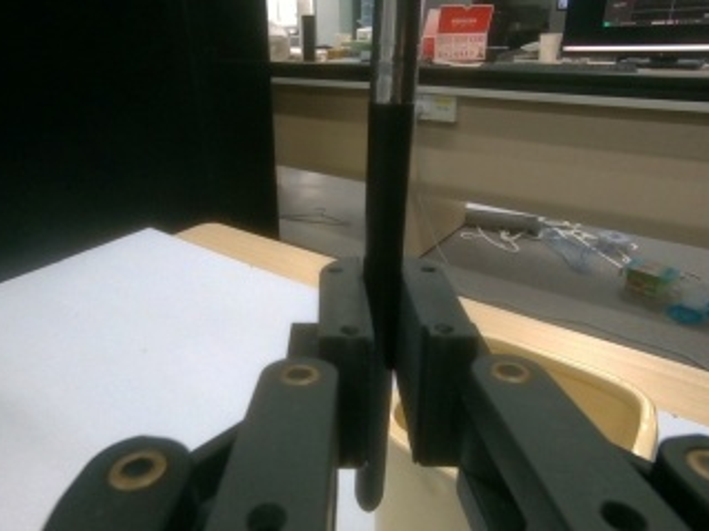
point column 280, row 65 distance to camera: 1436 millimeters
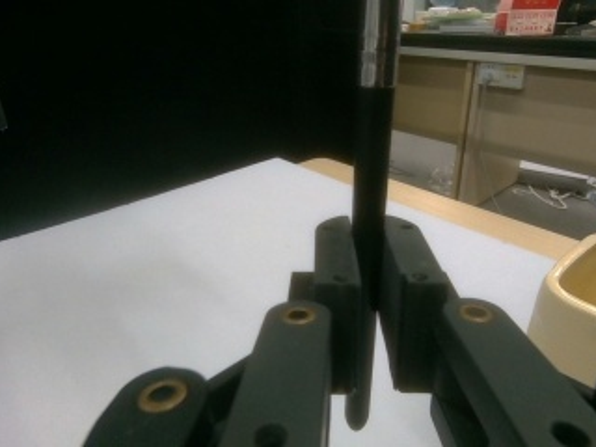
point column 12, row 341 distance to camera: 331 millimeters
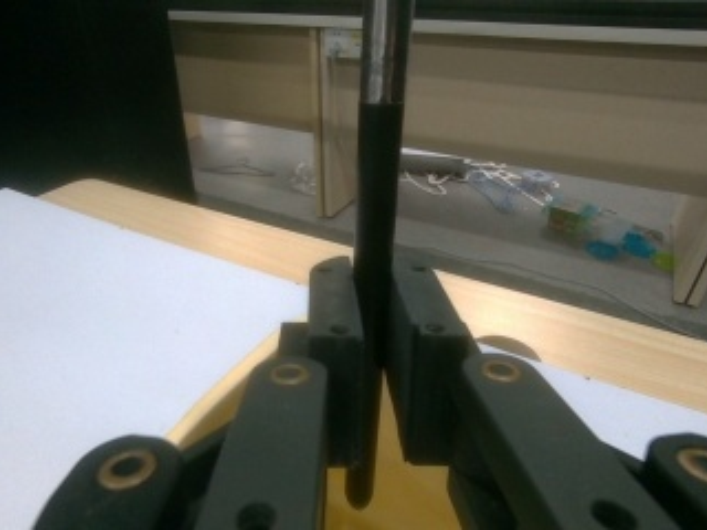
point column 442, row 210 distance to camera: 1908 millimeters
